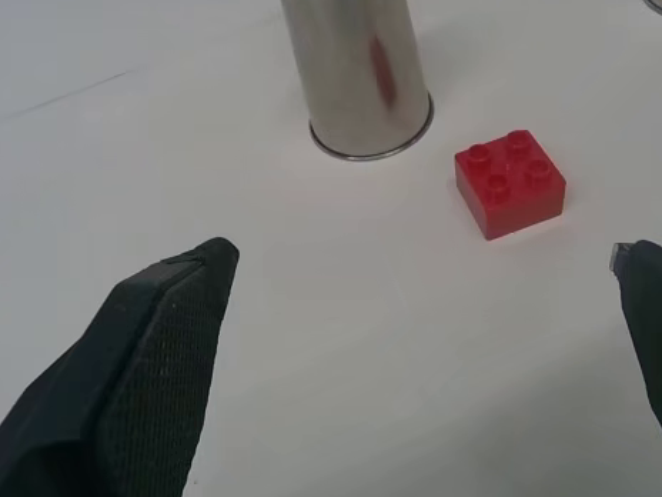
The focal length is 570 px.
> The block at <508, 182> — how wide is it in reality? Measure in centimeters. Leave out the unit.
3.5
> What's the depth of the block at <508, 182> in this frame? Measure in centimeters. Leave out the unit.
19.8
